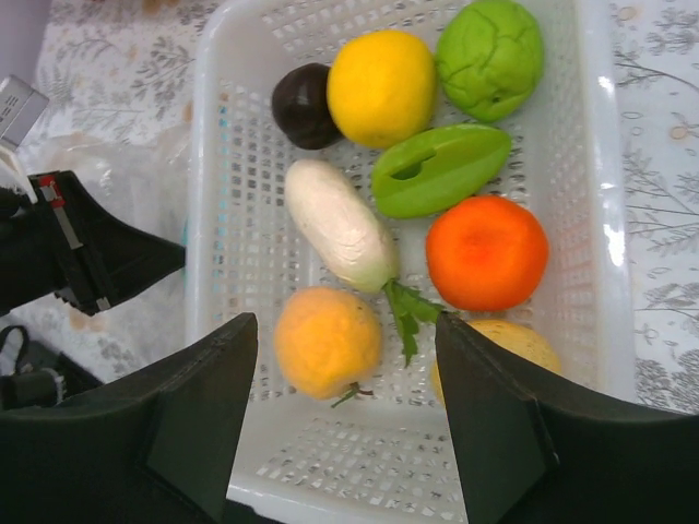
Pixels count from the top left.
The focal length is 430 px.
Which way, left or right, is the correct direction to pan the camera to centre the orange ball?
(1) left (2) right
2

Going by the picture, should the orange ball be shifted left or right to make it less off-centre?
(1) left (2) right
1

